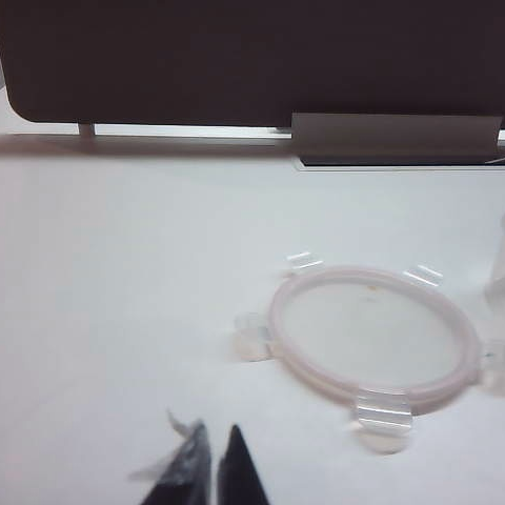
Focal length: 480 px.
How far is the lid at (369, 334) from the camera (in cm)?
36.0
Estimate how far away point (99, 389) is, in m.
0.31
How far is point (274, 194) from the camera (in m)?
0.60
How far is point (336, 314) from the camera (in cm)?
38.6
